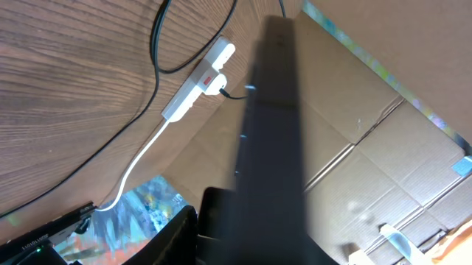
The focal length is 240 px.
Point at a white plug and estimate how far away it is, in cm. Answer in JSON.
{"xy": [205, 81], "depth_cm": 46.4}
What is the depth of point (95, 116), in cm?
33.1
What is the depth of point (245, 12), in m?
0.468
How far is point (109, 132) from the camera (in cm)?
39.4
